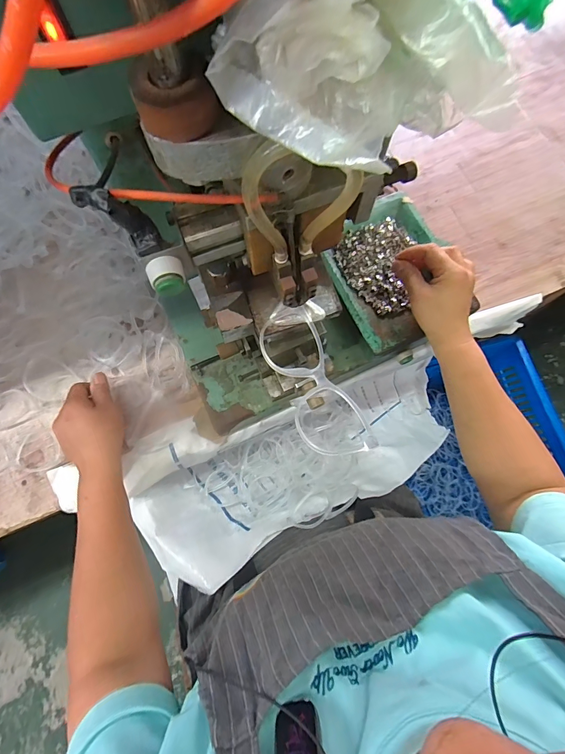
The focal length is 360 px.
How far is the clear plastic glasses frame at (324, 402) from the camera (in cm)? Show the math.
Opposite edges: (279, 304), (344, 455)
Physical span ≈ 13.2 cm
Span in the image = √((344 - 279)² + (455 - 304)²) = 164 px
Depth = focal length · physical span / span in the image = 360 · 13.2 / 164 = 29.0 cm
